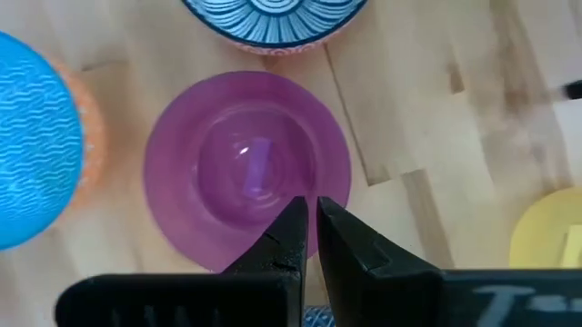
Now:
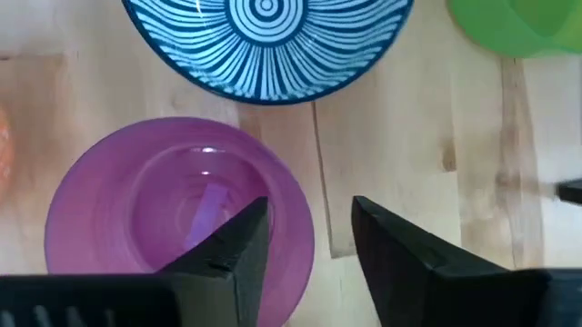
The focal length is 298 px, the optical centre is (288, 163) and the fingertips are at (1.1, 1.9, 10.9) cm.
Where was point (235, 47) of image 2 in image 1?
[258, 20]
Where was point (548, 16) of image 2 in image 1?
out of view
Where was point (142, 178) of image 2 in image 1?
[202, 145]
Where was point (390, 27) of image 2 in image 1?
out of view
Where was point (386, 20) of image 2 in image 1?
out of view
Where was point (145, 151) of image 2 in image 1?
[199, 120]
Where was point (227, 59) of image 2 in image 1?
[254, 29]
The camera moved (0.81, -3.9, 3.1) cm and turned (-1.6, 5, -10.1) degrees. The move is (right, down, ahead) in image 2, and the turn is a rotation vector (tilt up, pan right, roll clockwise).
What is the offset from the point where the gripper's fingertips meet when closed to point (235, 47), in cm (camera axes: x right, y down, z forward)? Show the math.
In image 1: (258, 20)
Lens distortion: small
Corrected for the turn = (258, 20) rotated by (1.6, -5, 10.1) degrees = (258, 3)
Disparity in y = 3 − 47 = -44 px
Pixels from centre = 3 − 163 = -160 px
Depth = (focal length × move down − pixels from centre × move ahead) / disparity = (298 × (-3.9) − (-160) × 3.1) / (-44) = (-1162.2 − (-496)) / (-44) = -666.2 / (-44) = 15.1 cm
Right of the camera = (x − centre x) × depth / focal length = (235 − 288) × 15.1 / 298 = -2.7 cm
Down from the camera = (y − centre y) × depth / focal length = (47 − 163) × 15.1 / 298 = -5.9 cm
From the fingertips = (right, down, depth) − fingertips = (-2.7, -5.9, 15.1) − (1.1, 1.9, 10.9) = (-3.8, -7.8, 4.2) cm
Is that point where the fingertips would close? no
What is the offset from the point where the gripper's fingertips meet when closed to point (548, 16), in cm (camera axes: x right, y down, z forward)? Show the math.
In image 1: out of view, so can't triangulate
Depth ≈ 17.1 cm
Right of the camera ≈ 15.2 cm
Down from the camera ≈ -8.6 cm
From the fingertips = (right, down, depth) − fingertips = (15.2, -8.6, 17.1) − (1.1, 1.9, 10.9) = (14.1, -10.5, 6.2) cm
Is that point where the fingertips would close? no
